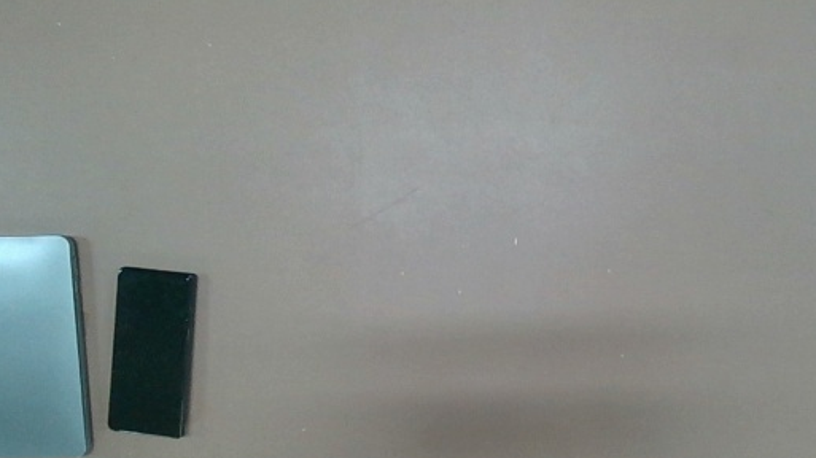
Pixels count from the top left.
Physically, the phone at (153, 352) is about 15 cm in length.
Relative to the camera, the phone at (153, 352) sits at a depth of 57 cm.
A grasp on the phone at (153, 352) requires a jaw opening of about 7 cm.
